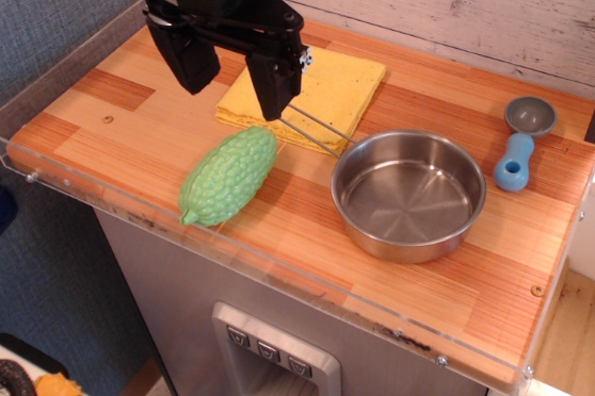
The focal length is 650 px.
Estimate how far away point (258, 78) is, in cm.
32.1
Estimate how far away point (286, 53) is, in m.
0.314
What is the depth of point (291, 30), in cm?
29.7
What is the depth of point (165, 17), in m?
0.337
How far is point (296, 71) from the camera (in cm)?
31.7
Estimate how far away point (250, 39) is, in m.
0.323
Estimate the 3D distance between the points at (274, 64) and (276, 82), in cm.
1.1
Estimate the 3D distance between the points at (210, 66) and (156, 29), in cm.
4.7
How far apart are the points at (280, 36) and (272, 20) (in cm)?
1.1
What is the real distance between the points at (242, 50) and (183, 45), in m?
0.042
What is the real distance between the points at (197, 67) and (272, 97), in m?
0.064
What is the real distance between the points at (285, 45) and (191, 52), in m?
0.071
